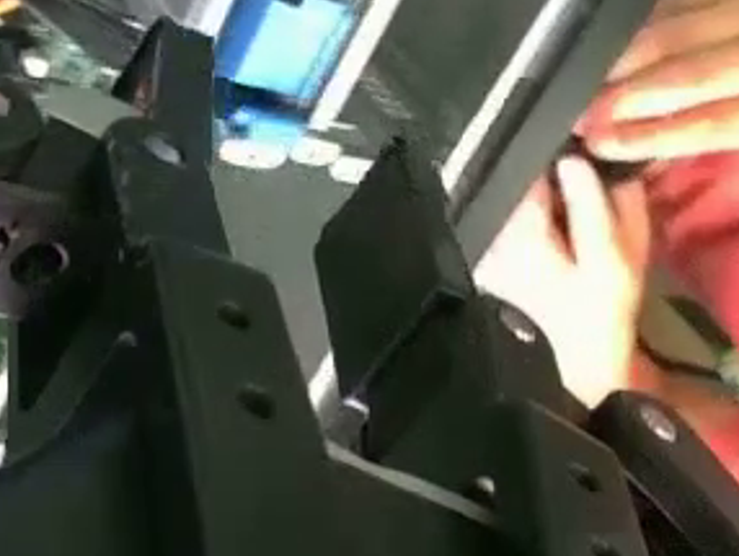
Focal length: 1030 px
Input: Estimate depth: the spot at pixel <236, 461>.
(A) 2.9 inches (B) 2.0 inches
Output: (A)
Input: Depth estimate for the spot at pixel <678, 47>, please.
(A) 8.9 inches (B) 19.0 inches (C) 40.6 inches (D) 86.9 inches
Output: (B)
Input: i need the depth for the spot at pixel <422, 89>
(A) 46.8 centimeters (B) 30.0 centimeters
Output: (B)
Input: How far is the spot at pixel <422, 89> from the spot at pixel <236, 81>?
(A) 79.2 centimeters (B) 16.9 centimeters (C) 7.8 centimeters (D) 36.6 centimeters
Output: (C)
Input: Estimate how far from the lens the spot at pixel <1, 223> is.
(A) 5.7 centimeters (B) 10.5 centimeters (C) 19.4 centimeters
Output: (B)
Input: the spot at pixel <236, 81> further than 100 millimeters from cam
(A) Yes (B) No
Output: (A)
